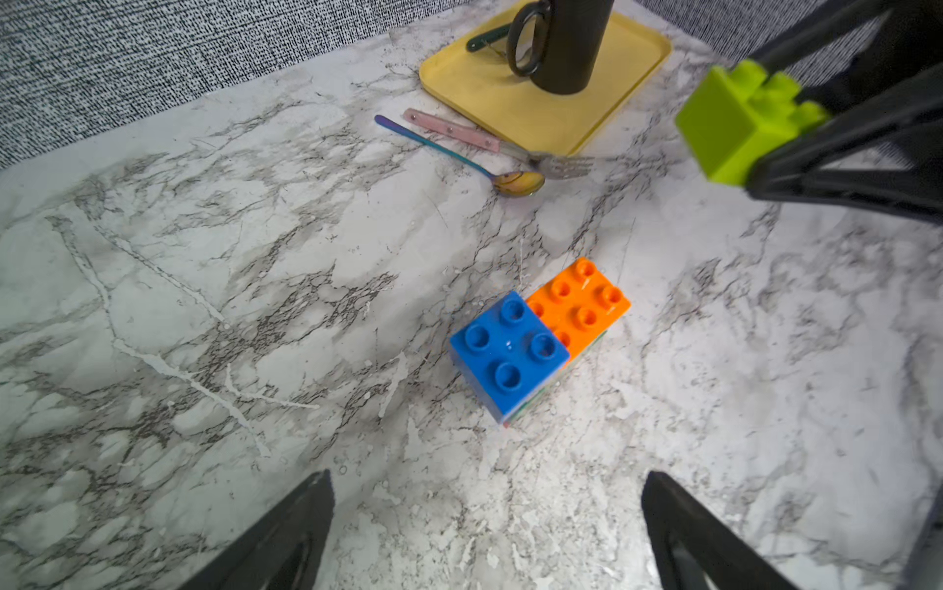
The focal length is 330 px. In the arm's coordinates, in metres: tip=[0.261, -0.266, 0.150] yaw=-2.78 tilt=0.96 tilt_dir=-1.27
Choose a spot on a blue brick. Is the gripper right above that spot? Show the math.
Blue brick: pixel (506, 351)
Where the gripper would land: (465, 487)
Error right in the picture ≈ 0.007 m
Error up in the picture ≈ 0.037 m
Picture right, in the arm's axes = (cos(yaw), sin(yaw)) = (cos(-2.78), sin(-2.78)) = (-0.935, -0.354)
Picture up, in the arm's axes = (-sin(yaw), cos(yaw)) = (0.354, -0.935)
Move = error right * picture right + error up * picture up = 0.007 * (-0.935, -0.354) + 0.037 * (0.354, -0.935) = (0.007, -0.037) m
New position = tip + move = (0.261, -0.266) + (0.007, -0.037) = (0.268, -0.303) m
Distance to move = sqrt(0.007^2 + (-0.037)^2) = 0.038 m
Lined up (within 0.02 m)? 0.038 >= 0.02, so no
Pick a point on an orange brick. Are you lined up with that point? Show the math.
Orange brick: pixel (577, 304)
Where the gripper would land: (465, 487)
Error right in the picture ≈ 0.041 m
Error up in the picture ≈ 0.064 m
Picture right, in the arm's axes = (cos(yaw), sin(yaw)) = (cos(-2.78), sin(-2.78)) = (-0.935, -0.354)
Picture up, in the arm's axes = (-sin(yaw), cos(yaw)) = (0.354, -0.935)
Move = error right * picture right + error up * picture up = 0.041 * (-0.935, -0.354) + 0.064 * (0.354, -0.935) = (-0.016, -0.074) m
New position = tip + move = (0.261, -0.266) + (-0.016, -0.074) = (0.245, -0.340) m
Distance to move = sqrt((-0.016)^2 + (-0.074)^2) = 0.076 m
Lined up (within 0.02 m)? 0.076 >= 0.02, so no
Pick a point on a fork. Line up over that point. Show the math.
Fork: pixel (558, 166)
Where the gripper would land: (465, 487)
Error right in the picture ≈ 0.088 m
Error up in the picture ≈ 0.270 m
Picture right, in the arm's axes = (cos(yaw), sin(yaw)) = (cos(-2.78), sin(-2.78)) = (-0.935, -0.354)
Picture up, in the arm's axes = (-sin(yaw), cos(yaw)) = (0.354, -0.935)
Move = error right * picture right + error up * picture up = 0.088 * (-0.935, -0.354) + 0.270 * (0.354, -0.935) = (0.013, -0.284) m
New position = tip + move = (0.261, -0.266) + (0.013, -0.284) = (0.274, -0.550) m
Distance to move = sqrt(0.013^2 + (-0.284)^2) = 0.284 m
Lined up to begin with (within 0.02 m)? 0.284 >= 0.02, so no
